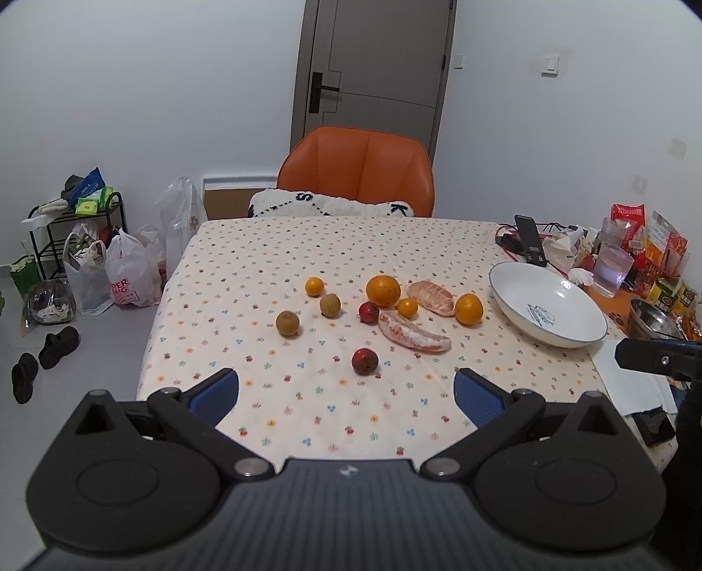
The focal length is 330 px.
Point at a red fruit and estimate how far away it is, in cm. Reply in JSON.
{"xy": [364, 361], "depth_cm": 30.9}
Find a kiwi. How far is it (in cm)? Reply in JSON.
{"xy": [330, 306], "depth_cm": 38.0}
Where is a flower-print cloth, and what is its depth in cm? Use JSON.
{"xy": [303, 403], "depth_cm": 27.9}
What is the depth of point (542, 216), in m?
1.152
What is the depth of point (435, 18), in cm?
137.7
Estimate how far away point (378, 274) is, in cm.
48.9
